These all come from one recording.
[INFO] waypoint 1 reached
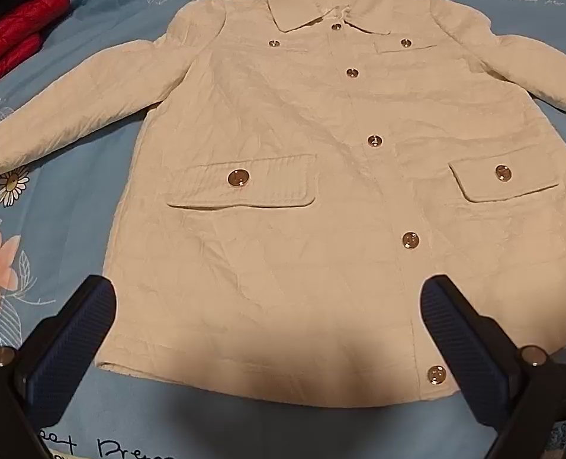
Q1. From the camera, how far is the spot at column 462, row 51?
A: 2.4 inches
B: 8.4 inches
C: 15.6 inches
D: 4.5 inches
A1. C

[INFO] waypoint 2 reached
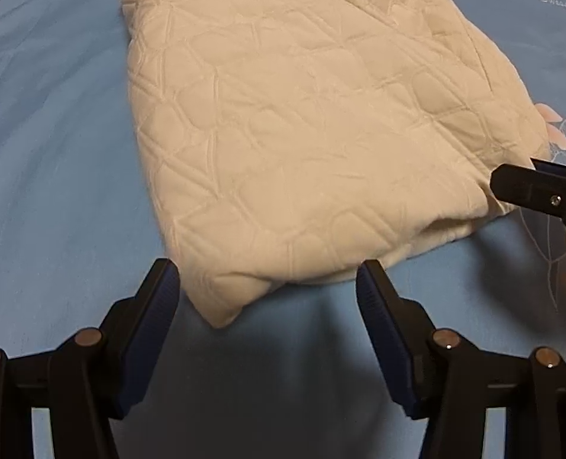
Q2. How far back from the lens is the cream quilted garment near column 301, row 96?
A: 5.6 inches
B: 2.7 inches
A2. A

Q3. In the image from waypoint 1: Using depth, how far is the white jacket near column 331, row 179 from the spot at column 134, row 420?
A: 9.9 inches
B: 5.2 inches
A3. A

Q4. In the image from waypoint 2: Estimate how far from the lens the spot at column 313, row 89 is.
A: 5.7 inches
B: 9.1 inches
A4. A

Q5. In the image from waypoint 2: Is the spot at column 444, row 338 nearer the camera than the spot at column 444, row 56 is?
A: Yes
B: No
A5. A

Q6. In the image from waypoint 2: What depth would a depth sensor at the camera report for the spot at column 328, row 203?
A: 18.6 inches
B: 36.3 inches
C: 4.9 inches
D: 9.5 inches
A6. C

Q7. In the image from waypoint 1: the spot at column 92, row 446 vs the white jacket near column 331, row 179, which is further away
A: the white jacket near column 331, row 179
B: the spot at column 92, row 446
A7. A

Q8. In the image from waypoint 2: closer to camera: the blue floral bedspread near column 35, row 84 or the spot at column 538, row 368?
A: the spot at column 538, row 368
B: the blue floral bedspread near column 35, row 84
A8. A

